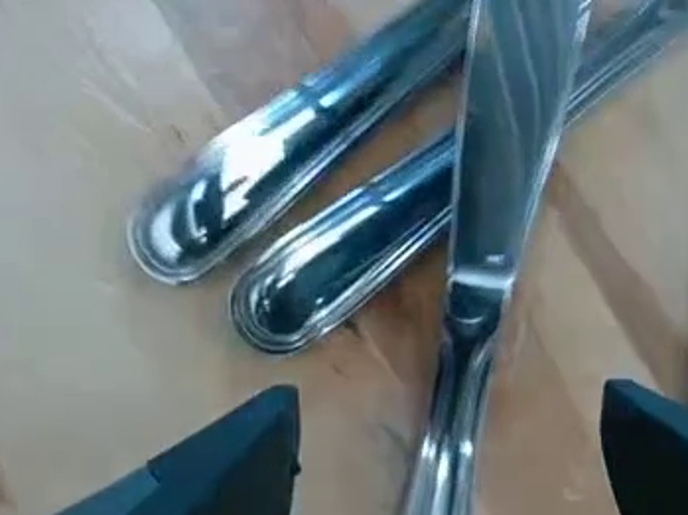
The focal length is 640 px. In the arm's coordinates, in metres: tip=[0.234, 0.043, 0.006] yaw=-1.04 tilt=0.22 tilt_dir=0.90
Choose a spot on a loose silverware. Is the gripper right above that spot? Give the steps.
Loose silverware: pixel (478, 182)
Spot straight below the gripper: (455, 388)
Error right in the image ≈ 0.003 m
Error up in the image ≈ 0.039 m
Image right, in the arm's axes = (cos(yaw), sin(yaw)) = (cos(-1.04), sin(-1.04)) = (0.506, -0.862)
Image up, in the arm's axes = (-sin(yaw), cos(yaw)) = (0.862, 0.506)
Move = error right · image right + error up · image up = 0.003 · (0.506, -0.862) + 0.039 · (0.862, 0.506) = (0.035, 0.017) m
New position = tip + move = (0.234, 0.043) + (0.035, 0.017) = (0.269, 0.060) m
Length of the move = √(0.035² + 0.017²) = 0.039 m
Lined up (within 0.02 m)? 0.039 ≥ 0.02, so no
